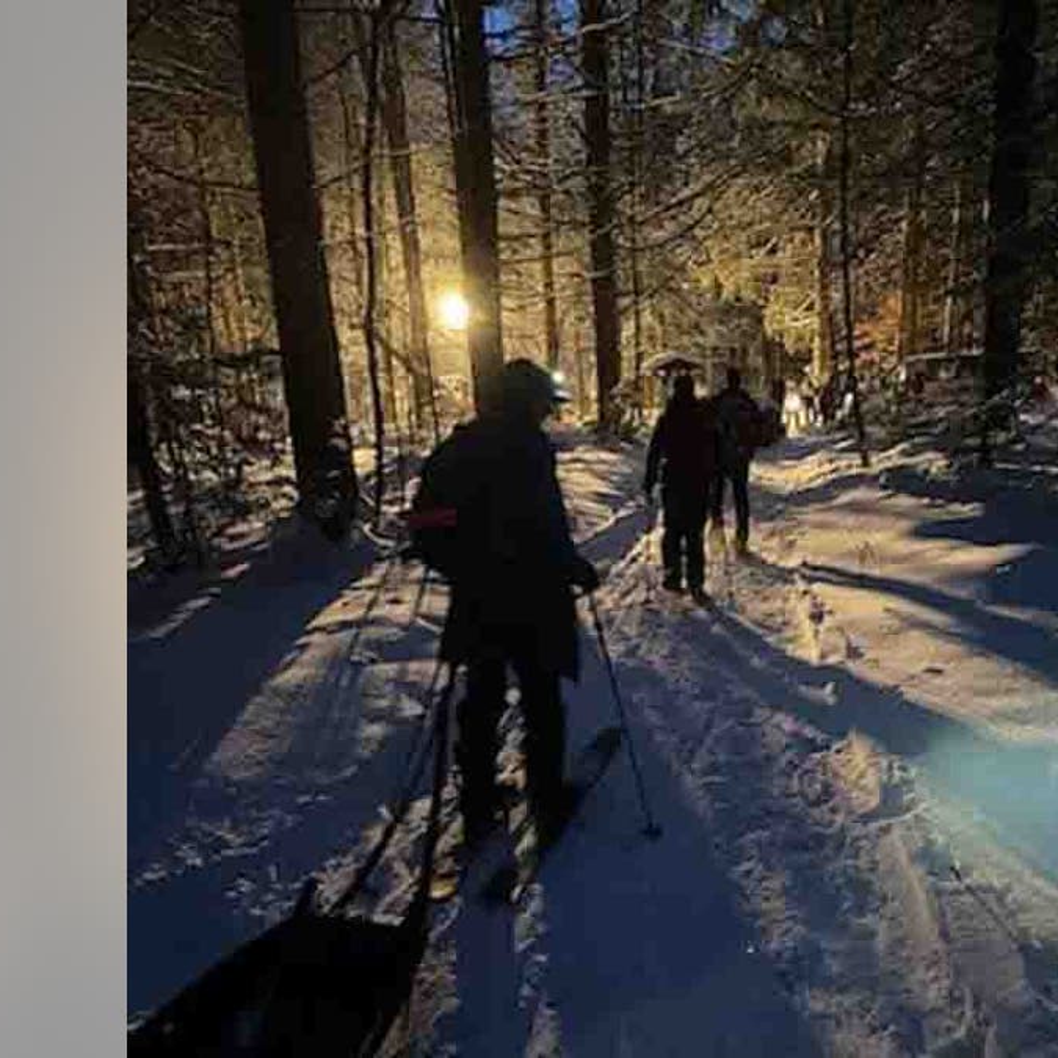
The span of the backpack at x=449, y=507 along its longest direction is 0.55 m.
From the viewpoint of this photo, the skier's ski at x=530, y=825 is 4.16 m away.
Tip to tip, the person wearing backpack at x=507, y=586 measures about 1.68 m.
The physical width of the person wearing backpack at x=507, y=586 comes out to 0.54 m.
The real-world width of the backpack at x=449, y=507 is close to 0.26 m.
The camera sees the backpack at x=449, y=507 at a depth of 4.23 m.
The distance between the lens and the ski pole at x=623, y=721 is 4.20 m.
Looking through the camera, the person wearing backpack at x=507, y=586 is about 4.26 m away.
